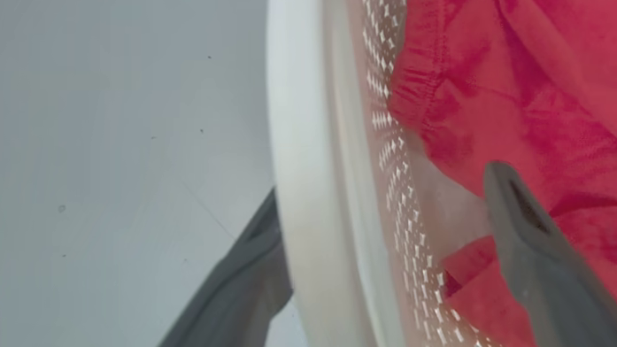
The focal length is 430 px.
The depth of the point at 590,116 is 6.0 inches.
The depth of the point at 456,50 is 6.4 inches.
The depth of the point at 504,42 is 6.3 inches.
